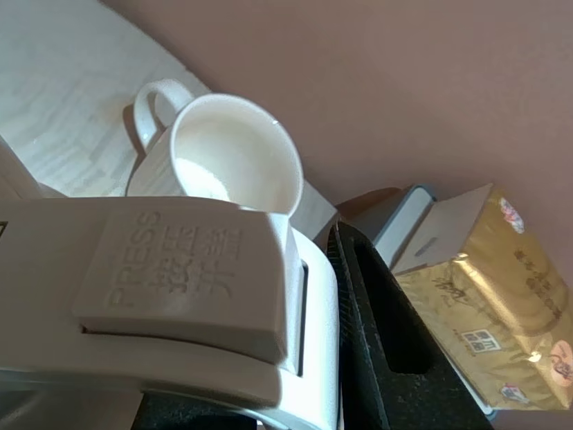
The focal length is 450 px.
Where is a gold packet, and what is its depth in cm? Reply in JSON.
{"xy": [502, 304], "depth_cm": 28.3}
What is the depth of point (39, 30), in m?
0.323
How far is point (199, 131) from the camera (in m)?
0.292
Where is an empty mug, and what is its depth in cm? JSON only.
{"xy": [224, 159], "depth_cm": 31.8}
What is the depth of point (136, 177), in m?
0.302
